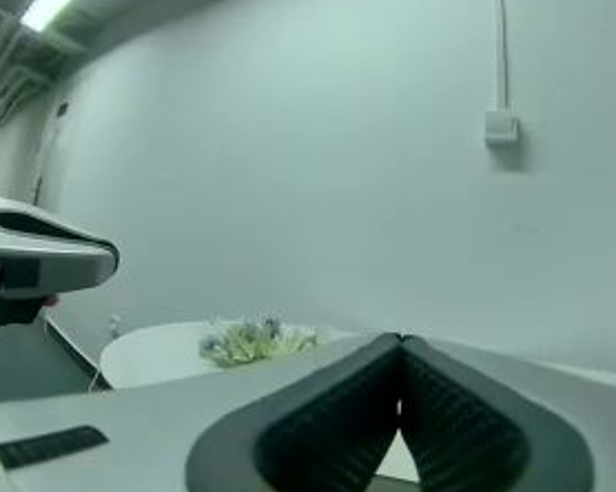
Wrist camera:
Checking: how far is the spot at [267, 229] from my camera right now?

Depth: 1.090 m.

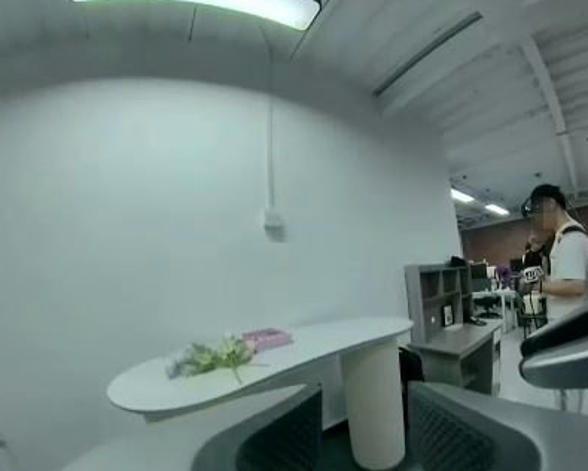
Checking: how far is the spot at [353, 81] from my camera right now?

Depth: 1.448 m.

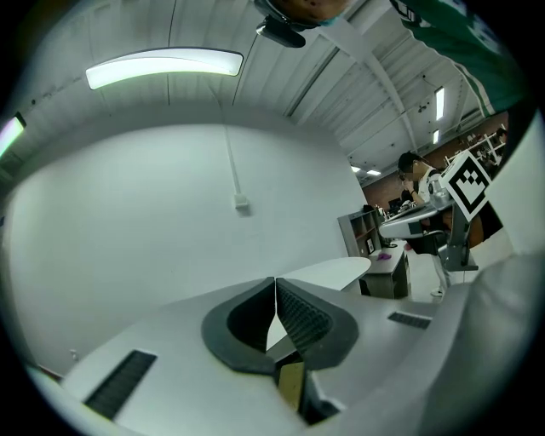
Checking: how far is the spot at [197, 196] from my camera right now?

Depth: 0.714 m.

